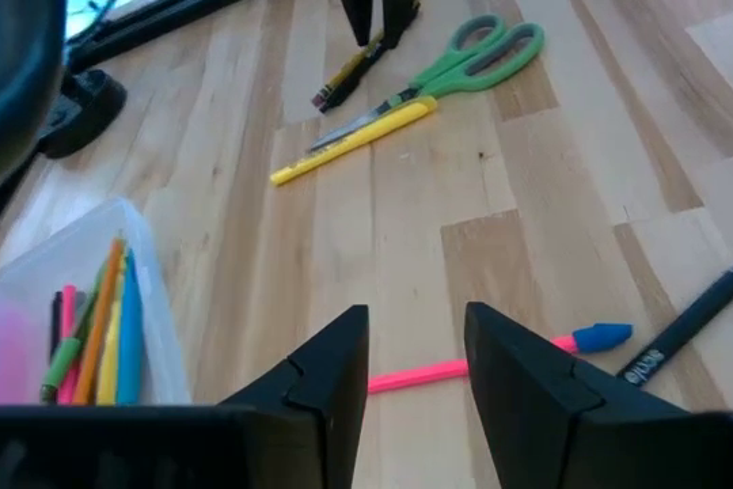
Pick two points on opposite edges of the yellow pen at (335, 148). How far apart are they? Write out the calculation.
Real size: about 13.9 cm
Endpoints: (271, 181), (435, 99)
Size in the image = sqrt((435 - 271)^2 + (181 - 99)^2) = 183 px
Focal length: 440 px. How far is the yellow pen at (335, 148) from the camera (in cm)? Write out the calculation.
Distance = focal length * real size / size in the image = 440 * 13.9 / 183 = 33.4 cm
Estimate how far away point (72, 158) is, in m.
0.507
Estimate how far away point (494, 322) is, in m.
0.092
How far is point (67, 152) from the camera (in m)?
0.513
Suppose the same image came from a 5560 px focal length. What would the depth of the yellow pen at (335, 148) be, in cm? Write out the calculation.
Distance = focal length * real size / size in the image = 5560 * 13.9 / 183 = 422.3 cm
